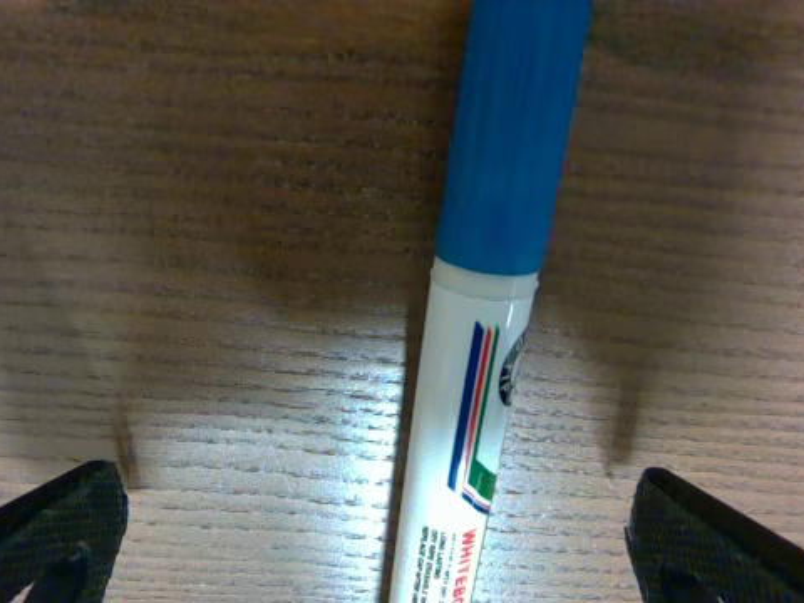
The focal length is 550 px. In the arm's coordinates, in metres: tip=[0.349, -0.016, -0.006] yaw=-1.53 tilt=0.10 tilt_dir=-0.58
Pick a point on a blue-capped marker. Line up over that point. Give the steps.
Blue-capped marker: pixel (526, 32)
Spot straight below the gripper: (365, 468)
Error right in the image ≈ 0.017 m
Error up in the image ≈ 0.073 m
Image right, in the arm's axes = (cos(yaw), sin(yaw)) = (cos(-1.53), sin(-1.53)) = (0.041, -0.999)
Image up, in the arm's axes = (-sin(yaw), cos(yaw)) = (0.999, 0.041)
Move = error right * image right + error up * image up = 0.017 * (0.041, -0.999) + 0.073 * (0.999, 0.041) = (0.074, -0.014) m
Goal = tip + move = (0.349, -0.016) + (0.074, -0.014) = (0.423, -0.030) m
Distance to move = sqrt(0.074^2 + (-0.014)^2) = 0.075 m
Lined up to begin with (within 0.02 m)? 0.075 >= 0.02, so no
